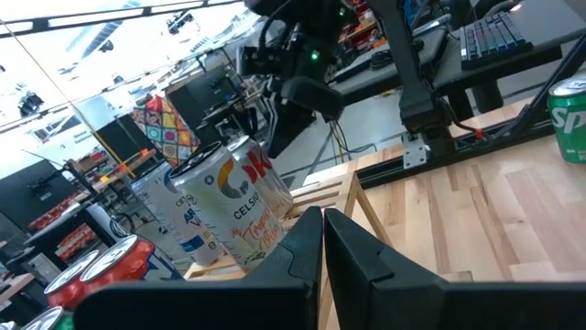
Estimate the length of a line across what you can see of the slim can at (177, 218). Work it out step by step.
Physical size ≈ 15.4 cm
Edge pixels: (147, 170), (206, 265)
Size in the image = sqrt((206 - 147)^2 + (265 - 170)^2) = 112 px
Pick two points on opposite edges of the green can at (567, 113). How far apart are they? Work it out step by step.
Physical size ≈ 12.5 cm
Edge pixels: (567, 79), (567, 160)
Size in the image = 160 - 79 = 81 px
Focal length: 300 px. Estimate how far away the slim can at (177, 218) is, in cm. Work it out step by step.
Distance from the camera = focal length * physical size / size in the image = 300 * 15.4 / 112 = 41.2 cm
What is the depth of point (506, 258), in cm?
38.8
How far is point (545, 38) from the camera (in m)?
0.74
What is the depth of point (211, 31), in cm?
499.7
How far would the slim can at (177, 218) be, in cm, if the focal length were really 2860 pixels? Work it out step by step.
Distance from the camera = focal length * physical size / size in the image = 2860 * 15.4 / 112 = 393.2 cm
